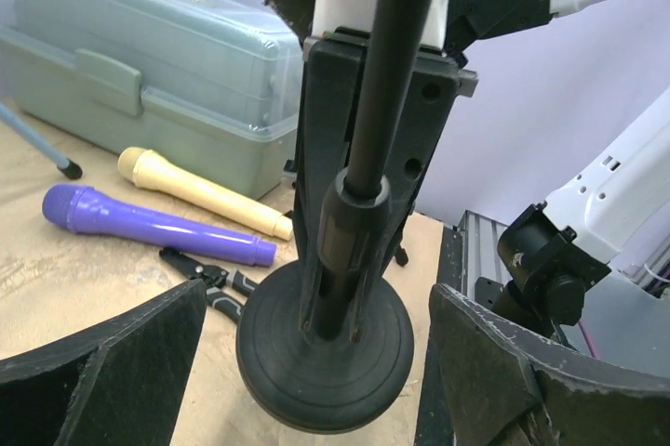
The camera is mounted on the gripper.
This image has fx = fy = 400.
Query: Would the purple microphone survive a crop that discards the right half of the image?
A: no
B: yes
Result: B
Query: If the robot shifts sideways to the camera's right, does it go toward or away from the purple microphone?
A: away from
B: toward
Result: A
